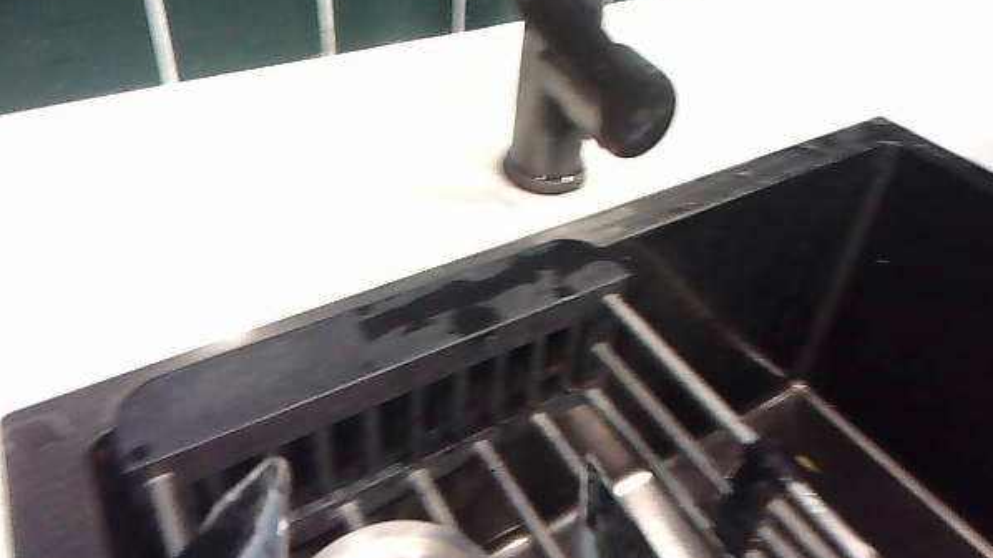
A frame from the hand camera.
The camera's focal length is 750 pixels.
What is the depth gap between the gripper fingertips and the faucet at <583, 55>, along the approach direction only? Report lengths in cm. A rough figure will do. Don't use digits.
twenty-two centimetres

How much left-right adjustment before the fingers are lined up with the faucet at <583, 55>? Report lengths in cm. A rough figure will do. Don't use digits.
four centimetres to the right

